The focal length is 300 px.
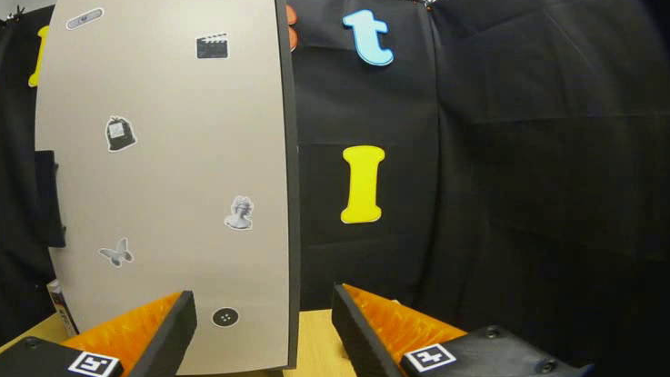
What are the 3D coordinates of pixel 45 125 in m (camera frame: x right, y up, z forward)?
(-0.329, 0.077, 0.207)

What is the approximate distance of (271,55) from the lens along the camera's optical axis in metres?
0.328

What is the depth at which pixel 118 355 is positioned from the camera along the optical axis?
0.067 meters

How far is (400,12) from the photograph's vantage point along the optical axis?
3.023 ft

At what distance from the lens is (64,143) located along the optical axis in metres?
0.222

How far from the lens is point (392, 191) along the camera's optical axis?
99.3 centimetres

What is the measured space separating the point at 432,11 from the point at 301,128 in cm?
77.7

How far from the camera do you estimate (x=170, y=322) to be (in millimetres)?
101

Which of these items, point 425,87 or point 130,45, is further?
point 425,87

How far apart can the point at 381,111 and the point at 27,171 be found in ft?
3.926

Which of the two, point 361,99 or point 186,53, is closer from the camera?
point 186,53

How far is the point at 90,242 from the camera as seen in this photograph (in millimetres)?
253

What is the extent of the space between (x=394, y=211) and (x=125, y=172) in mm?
871

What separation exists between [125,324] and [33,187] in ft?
3.126

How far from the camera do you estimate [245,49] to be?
0.309 metres

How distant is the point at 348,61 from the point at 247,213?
29.38 inches

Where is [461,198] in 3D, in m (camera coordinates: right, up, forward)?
(0.434, -0.046, 0.934)

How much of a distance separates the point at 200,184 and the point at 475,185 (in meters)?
0.834

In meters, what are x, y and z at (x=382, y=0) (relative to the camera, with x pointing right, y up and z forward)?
(0.239, 0.788, 0.898)

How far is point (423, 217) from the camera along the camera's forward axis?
1.046 metres

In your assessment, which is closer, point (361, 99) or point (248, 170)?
point (248, 170)
